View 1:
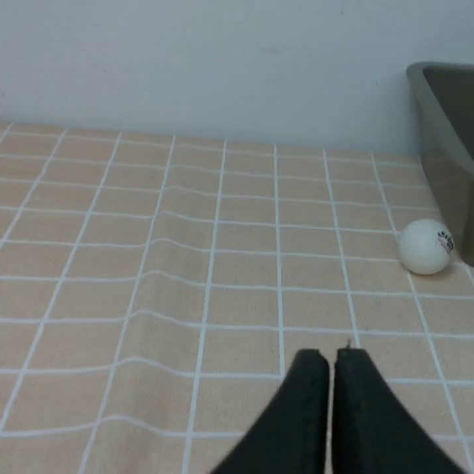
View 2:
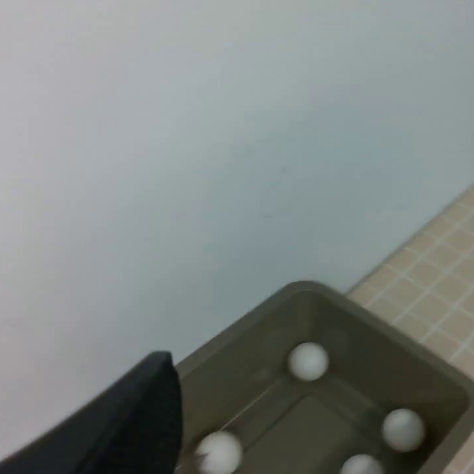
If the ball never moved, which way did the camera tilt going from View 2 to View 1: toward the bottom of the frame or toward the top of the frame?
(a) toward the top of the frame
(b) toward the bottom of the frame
b

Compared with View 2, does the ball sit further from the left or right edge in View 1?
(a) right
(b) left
b

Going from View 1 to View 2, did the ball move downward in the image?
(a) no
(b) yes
b

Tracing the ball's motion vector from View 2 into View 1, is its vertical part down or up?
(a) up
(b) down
a

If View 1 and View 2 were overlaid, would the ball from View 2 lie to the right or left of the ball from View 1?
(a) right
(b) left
b

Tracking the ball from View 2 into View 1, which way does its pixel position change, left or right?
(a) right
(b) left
a

